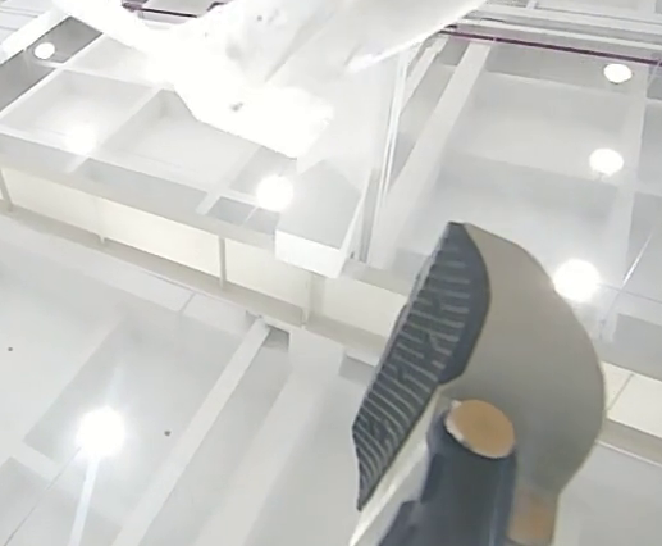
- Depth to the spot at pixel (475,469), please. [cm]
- 8.1 cm.
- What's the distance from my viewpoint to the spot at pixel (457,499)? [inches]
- 3.1 in.
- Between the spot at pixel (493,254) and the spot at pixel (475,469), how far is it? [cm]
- 3.3 cm.
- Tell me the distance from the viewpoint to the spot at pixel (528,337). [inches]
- 3.6 in.
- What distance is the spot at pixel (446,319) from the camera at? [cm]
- 9.9 cm.
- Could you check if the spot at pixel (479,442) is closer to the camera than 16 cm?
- Yep.
